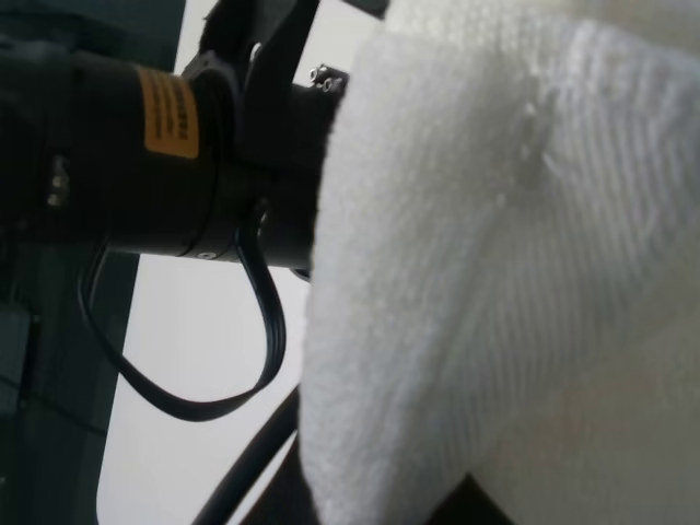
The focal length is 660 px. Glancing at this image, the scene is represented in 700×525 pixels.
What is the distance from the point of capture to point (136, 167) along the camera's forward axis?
0.192 meters

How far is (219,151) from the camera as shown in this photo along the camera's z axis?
0.681 ft

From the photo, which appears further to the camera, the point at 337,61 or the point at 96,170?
the point at 337,61

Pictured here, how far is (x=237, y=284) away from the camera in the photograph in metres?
0.512

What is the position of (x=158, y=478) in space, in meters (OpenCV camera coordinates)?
(-0.169, 0.189, 0.593)

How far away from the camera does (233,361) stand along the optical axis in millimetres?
507

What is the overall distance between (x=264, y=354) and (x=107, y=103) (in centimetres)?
30.5

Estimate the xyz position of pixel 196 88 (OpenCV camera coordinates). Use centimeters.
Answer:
(-4.8, -5.7, 21.0)

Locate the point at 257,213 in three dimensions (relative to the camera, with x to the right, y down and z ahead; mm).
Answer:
(-30, -18, 219)

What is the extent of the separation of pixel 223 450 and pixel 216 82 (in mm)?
358

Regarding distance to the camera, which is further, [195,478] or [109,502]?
[109,502]

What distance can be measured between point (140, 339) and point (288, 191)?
0.483 meters

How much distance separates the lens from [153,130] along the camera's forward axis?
19.5cm

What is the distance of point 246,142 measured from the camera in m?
0.206

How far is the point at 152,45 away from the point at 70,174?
195.7 cm

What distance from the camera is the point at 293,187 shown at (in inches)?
8.78

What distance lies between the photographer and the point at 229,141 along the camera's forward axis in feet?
0.682

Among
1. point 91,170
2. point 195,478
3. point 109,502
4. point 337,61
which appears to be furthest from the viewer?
point 109,502

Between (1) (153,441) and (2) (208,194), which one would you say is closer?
(2) (208,194)

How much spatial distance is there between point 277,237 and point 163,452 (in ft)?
1.390

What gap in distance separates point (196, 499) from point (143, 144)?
0.407 m

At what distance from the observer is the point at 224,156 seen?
20.8cm

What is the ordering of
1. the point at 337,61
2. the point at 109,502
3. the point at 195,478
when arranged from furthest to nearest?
the point at 109,502, the point at 195,478, the point at 337,61
